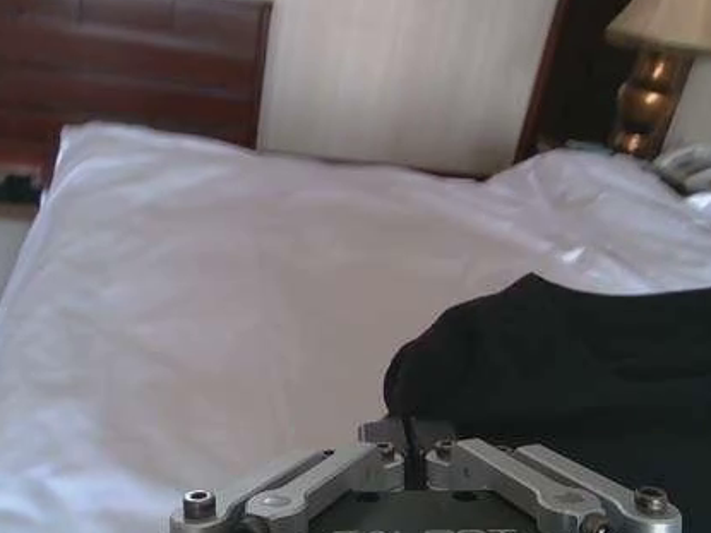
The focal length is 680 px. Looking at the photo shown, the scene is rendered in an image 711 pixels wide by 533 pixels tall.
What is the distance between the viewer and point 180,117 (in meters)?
2.945

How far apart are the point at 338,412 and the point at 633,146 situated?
87.15 inches

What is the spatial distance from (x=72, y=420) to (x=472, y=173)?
348.2cm

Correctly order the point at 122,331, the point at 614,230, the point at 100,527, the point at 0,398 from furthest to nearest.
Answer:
the point at 614,230 > the point at 122,331 > the point at 0,398 > the point at 100,527

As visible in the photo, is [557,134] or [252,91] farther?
[557,134]

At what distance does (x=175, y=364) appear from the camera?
77.8 cm

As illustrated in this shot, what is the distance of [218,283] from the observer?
962 mm

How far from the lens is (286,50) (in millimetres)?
3398

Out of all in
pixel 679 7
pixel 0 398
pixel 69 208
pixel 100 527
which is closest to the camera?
pixel 100 527

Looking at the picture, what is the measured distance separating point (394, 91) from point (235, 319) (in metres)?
2.937

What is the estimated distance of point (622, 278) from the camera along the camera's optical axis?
127.5 cm

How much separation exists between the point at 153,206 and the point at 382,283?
441mm

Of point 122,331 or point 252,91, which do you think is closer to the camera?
point 122,331

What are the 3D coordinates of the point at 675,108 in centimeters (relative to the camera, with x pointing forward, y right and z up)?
(268.9, 128.8, 63.3)

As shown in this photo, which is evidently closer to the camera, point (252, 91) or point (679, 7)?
point (679, 7)

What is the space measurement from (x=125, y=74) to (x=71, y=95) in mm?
239

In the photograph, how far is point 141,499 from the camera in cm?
58.1

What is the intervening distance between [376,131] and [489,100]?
66.2 centimetres

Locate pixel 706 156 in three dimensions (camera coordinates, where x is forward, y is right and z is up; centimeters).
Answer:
(230.3, 121.2, 37.8)

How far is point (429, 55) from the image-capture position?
357.1cm

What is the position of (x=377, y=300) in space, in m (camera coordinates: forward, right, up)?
(1.011, 0.034, -0.052)

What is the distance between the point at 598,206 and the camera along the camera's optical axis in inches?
59.97

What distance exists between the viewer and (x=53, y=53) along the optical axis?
2.734 m
